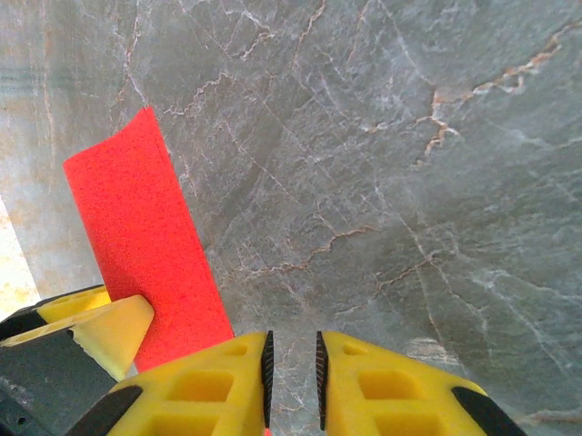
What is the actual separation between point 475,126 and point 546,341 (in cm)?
4.6

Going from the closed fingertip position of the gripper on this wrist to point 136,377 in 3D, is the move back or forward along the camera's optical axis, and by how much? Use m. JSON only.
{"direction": "back", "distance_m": 0.026}

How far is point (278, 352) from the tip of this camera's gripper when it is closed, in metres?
0.053

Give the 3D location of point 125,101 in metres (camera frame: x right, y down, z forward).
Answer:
(-0.084, -0.056, 0.175)

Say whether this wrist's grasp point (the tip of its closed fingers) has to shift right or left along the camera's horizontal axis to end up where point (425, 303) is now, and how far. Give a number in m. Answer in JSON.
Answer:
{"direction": "right", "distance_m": 0.033}

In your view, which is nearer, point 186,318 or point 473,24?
point 473,24

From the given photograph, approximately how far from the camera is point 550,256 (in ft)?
0.223

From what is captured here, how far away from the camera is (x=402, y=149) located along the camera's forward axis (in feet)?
0.271

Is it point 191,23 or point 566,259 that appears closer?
point 566,259

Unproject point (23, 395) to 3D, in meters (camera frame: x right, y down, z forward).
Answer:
(-0.116, 0.077, 0.151)

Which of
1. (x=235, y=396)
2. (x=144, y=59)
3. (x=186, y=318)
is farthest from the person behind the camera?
(x=186, y=318)

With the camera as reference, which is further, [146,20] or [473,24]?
[146,20]

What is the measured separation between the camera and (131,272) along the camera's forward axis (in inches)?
7.84

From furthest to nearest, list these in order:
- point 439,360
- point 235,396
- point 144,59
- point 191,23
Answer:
1. point 144,59
2. point 191,23
3. point 439,360
4. point 235,396

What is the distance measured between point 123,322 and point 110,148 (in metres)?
0.091

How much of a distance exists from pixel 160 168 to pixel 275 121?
0.271 feet

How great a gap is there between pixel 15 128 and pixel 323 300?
42.2 centimetres

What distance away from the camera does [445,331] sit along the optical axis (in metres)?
0.088

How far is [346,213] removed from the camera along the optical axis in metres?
0.099

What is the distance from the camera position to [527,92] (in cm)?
6.3

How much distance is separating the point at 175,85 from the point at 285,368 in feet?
0.398

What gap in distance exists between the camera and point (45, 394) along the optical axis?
0.503ft

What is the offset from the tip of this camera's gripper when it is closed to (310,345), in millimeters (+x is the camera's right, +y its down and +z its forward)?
(5, 11, 33)

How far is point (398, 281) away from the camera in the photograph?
3.67 inches

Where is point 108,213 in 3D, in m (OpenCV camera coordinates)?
(-0.105, -0.001, 0.199)

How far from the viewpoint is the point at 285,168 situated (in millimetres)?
111

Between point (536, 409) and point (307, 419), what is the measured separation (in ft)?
0.289
